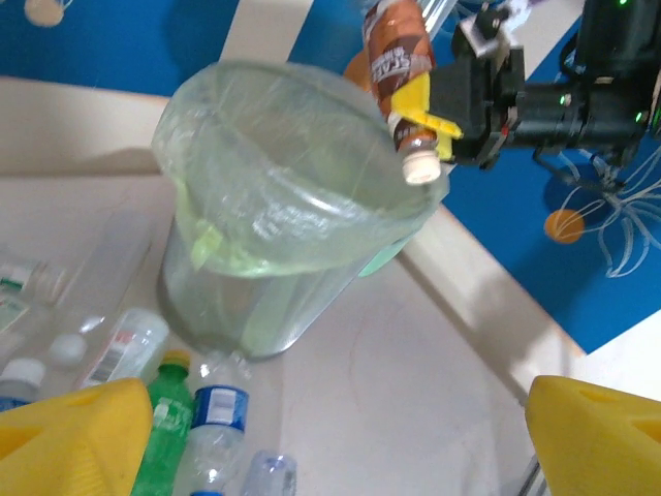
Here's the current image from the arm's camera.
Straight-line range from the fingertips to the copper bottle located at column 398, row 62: 32.0 centimeters.
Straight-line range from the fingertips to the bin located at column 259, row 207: 23.4 centimeters.
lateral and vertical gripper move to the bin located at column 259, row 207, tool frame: Left: 5.8 centimeters and down: 3.5 centimeters.
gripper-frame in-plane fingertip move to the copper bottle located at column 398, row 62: Right: 5.3 centimeters and up: 6.5 centimeters.
